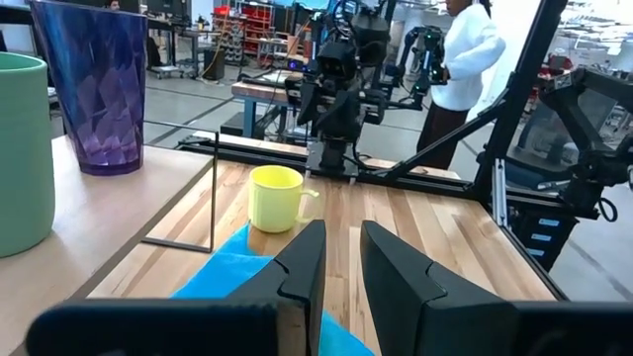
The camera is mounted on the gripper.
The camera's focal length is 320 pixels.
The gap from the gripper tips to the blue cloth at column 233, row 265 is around 28.1 cm.
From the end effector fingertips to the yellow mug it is 41.8 cm.
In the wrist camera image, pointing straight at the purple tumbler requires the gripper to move up.
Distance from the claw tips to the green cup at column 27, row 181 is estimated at 21.7 cm.
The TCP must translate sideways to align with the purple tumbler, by 20.4 cm to the left.
